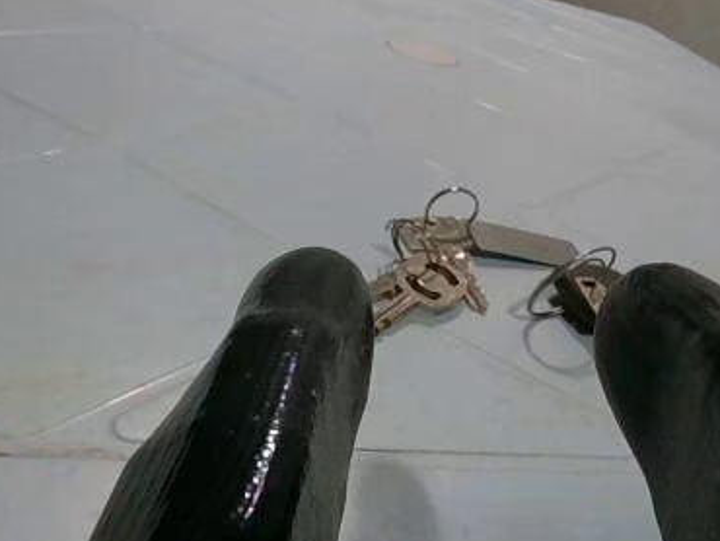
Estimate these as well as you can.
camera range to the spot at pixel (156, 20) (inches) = 16.7
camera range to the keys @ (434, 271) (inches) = 10.0
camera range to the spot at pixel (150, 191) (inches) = 10.3
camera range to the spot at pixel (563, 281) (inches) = 10.1
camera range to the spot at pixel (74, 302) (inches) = 8.1
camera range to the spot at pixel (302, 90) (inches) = 15.1
